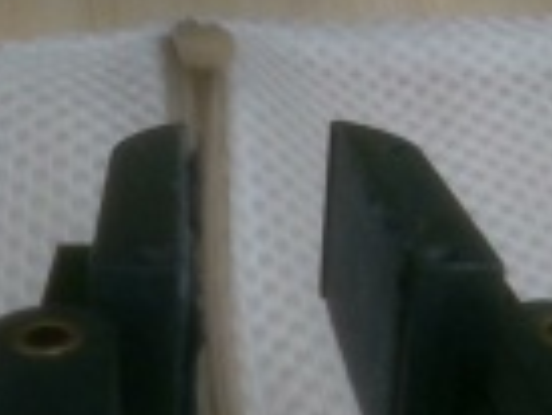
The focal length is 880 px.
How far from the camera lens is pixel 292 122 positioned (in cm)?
17.5

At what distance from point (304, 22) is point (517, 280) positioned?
0.069m

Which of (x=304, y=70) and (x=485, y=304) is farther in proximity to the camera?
(x=304, y=70)

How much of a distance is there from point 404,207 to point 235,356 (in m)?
0.076

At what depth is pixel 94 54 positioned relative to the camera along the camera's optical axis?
172mm

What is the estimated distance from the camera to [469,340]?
7.5 cm

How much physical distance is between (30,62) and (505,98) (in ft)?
0.322

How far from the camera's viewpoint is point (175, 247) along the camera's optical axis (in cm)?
7.8

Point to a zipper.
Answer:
(215,259)

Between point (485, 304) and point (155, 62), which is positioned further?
point (155, 62)

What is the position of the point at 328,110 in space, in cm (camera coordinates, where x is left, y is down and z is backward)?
(-1.0, -2.0, -17.9)

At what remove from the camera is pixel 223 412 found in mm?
147

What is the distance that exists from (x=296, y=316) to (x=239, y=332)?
0.011 metres

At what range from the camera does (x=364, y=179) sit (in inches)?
3.43

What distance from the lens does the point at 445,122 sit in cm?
18.3

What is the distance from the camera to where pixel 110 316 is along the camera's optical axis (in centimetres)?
7.6

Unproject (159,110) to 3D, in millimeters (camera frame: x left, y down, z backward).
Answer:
(23, -19, -168)

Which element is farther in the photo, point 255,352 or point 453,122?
point 453,122
